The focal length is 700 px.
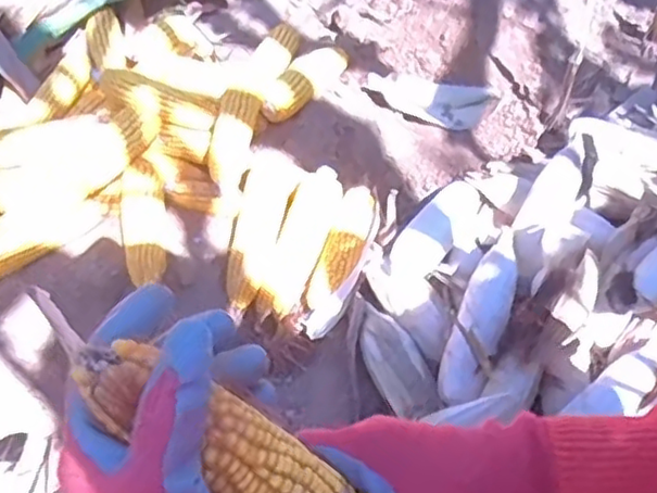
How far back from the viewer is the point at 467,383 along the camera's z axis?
756 millimetres

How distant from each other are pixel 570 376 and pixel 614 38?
0.649 metres

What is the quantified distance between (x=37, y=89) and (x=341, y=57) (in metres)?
0.489

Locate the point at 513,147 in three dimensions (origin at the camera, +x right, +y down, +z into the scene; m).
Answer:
(0.272, -0.146, 1.034)

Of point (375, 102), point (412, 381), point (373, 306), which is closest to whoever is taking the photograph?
point (412, 381)

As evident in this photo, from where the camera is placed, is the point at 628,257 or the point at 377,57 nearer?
the point at 628,257

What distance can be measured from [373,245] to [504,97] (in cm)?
35.5

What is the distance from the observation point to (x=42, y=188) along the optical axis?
960mm

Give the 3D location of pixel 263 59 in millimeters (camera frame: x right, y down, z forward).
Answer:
(-103, -296, 1106)

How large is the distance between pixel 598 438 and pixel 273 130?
0.719 meters

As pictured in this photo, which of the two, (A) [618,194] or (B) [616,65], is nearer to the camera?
(A) [618,194]

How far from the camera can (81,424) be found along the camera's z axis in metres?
0.283

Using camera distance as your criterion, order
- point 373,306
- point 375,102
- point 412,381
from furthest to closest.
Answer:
point 375,102 → point 373,306 → point 412,381

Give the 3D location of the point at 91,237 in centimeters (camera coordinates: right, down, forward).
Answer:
(-31.3, -1.2, 92.6)

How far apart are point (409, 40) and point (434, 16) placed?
6.1 cm

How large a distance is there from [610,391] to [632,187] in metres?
0.313

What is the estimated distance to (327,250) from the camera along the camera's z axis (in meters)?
0.873

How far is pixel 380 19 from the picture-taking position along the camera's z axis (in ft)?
3.852

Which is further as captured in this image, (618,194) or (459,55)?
(459,55)

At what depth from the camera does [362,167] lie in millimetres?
981

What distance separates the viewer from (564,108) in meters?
1.006

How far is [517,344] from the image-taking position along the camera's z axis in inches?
28.46

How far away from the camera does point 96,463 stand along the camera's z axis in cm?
27.5
